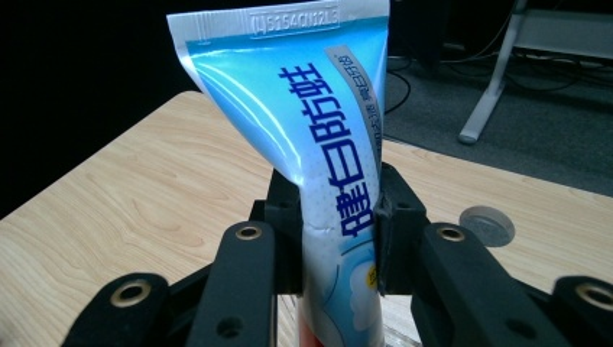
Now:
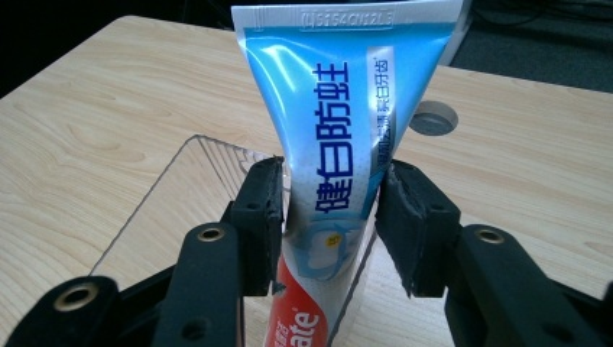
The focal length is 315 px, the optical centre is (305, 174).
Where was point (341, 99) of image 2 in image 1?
moved
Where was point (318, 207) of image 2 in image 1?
moved
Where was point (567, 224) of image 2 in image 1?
out of view
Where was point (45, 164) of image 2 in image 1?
[111, 240]
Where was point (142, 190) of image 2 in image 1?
hidden
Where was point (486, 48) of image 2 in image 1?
[520, 112]
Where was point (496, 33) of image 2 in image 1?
[530, 98]
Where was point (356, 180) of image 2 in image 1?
moved
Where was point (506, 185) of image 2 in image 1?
hidden
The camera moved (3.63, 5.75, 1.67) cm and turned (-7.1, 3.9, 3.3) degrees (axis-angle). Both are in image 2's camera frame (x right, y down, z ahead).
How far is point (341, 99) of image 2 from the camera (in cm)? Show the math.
Same point in image 1: it moved, so can't triangulate
Depth by eye ≈ 8.0 cm
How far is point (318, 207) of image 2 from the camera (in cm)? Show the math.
Same point in image 1: it moved, so can't triangulate
Depth by eye ≈ 8.4 cm
